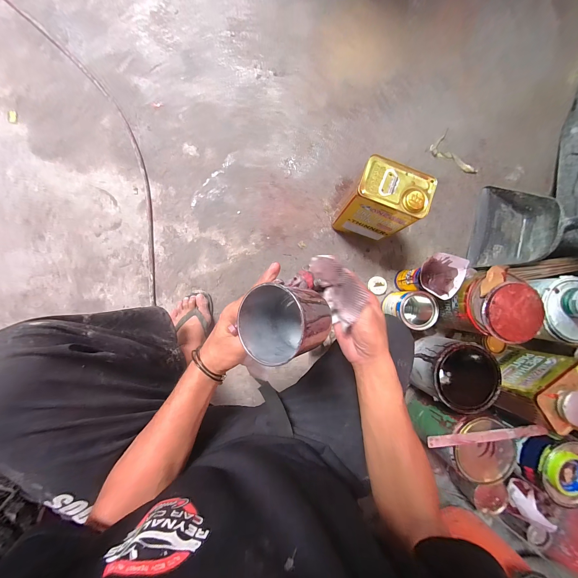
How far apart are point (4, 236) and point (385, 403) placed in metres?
1.053

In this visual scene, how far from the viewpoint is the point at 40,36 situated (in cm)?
67.1

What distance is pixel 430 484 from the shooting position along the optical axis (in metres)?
0.323

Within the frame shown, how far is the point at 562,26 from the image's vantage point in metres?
0.784

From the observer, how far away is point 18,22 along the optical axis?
2.170 feet

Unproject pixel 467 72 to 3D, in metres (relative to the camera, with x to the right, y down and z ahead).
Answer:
(0.582, -0.702, 0.800)

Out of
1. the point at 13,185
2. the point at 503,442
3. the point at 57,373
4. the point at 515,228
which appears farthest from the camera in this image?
the point at 515,228

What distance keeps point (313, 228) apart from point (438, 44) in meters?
0.725

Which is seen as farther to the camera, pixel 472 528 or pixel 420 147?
pixel 420 147

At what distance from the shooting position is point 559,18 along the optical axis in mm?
782

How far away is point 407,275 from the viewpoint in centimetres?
71.8

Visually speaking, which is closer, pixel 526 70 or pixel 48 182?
pixel 48 182

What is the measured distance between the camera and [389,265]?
795 mm

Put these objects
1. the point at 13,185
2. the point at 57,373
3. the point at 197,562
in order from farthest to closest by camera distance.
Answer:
1. the point at 13,185
2. the point at 57,373
3. the point at 197,562

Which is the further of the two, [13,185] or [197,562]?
[13,185]

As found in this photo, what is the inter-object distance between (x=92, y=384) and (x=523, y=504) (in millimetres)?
997

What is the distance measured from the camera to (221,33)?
73.1cm

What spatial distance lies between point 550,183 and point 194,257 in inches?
45.64

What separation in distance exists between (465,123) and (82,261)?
126.0 cm

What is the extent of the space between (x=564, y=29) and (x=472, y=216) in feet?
2.156

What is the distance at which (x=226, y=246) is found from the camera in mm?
764

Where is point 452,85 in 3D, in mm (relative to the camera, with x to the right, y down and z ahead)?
(528, -657, 796)

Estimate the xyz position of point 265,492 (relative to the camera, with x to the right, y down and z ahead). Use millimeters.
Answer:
(-24, 215, 260)
